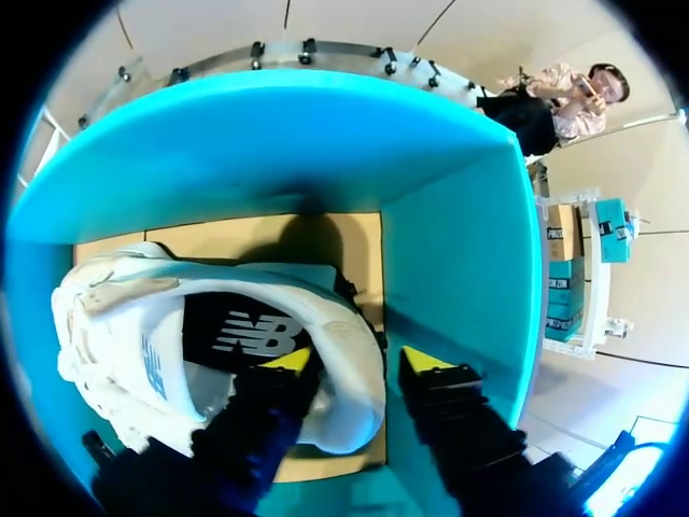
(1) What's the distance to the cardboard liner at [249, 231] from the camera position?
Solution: Around 157 millimeters.
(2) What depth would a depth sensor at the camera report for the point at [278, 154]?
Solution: About 72 millimeters.
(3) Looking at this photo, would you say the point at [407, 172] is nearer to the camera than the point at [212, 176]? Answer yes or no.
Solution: No.
